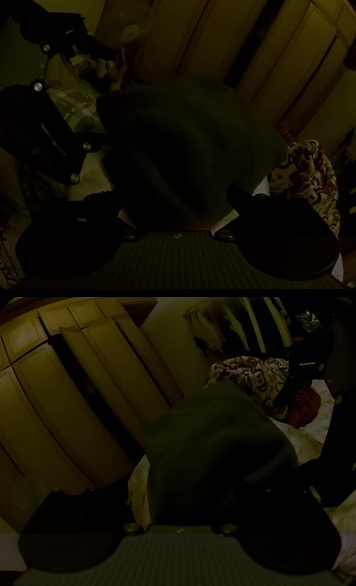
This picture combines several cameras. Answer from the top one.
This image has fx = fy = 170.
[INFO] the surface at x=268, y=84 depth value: 1.45 metres
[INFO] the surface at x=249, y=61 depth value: 1.32 metres
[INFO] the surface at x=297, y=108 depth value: 1.60 metres
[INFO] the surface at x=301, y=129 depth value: 1.84 metres
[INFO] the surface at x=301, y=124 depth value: 1.76 metres
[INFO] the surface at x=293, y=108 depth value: 1.61 metres
